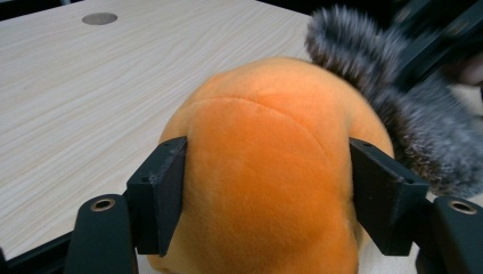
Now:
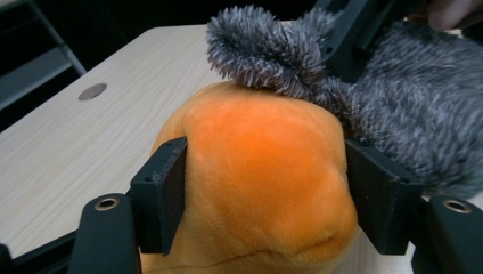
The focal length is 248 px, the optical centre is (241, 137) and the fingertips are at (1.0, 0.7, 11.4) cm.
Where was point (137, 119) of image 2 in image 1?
[151, 59]
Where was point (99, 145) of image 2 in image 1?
[104, 73]
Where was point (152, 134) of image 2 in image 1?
[167, 78]
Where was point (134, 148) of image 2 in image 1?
[146, 87]
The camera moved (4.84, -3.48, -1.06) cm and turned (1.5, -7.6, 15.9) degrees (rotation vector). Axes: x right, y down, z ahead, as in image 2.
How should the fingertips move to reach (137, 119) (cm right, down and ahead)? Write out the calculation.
Match in image 1: (151, 59)
Lens distortion: small
Without the rotation = (151, 59) rotated by (-1.5, 7.6, -15.9) degrees = (171, 91)
Shift in x = 171 - 137 = 34 px
Pixels from centre = 171 - 241 = -70 px
Depth = (focal length * move right - pixels from centre * move ahead) / shift = (248 * 4.84 - (-70) * (-1.06)) / 34 = (1200.32 - 74.2) / 34 = 1126.12 / 34 = 33.1 cm
Right of the camera = (x - centre x) * depth / focal length = (137 - 241) * 33.1 / 248 = -13.9 cm
Down from the camera = (y - centre y) * depth / focal length = (119 - 137) * 33.1 / 248 = -2.4 cm
From the fingertips = (right, down, depth) - fingertips = (-13.9, -2.4, 33.1) - (1.0, 0.7, 11.4) = (-14.9, -3.1, 21.7) cm
Would the fingertips close on that exact spot? no
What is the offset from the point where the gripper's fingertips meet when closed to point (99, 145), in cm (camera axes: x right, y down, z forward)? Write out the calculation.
Match in image 1: (104, 73)
Lens distortion: small
Without the rotation = (104, 73) rotated by (-1.5, 7.6, -15.9) degrees = (134, 116)
Shift in x = 134 - 99 = 35 px
Pixels from centre = 134 - 241 = -107 px
Depth = (focal length * move right - pixels from centre * move ahead) / shift = (248 * 4.84 - (-107) * (-1.06)) / 35 = (1200.32 - 113.42) / 35 = 1086.9 / 35 = 31.1 cm
Right of the camera = (x - centre x) * depth / focal length = (99 - 241) * 31.1 / 248 = -17.8 cm
Down from the camera = (y - centre y) * depth / focal length = (145 - 137) * 31.1 / 248 = 1.0 cm
From the fingertips = (right, down, depth) - fingertips = (-17.8, 1.0, 31.1) - (1.0, 0.7, 11.4) = (-18.8, 0.3, 19.7) cm
Would the fingertips close on that exact spot? no
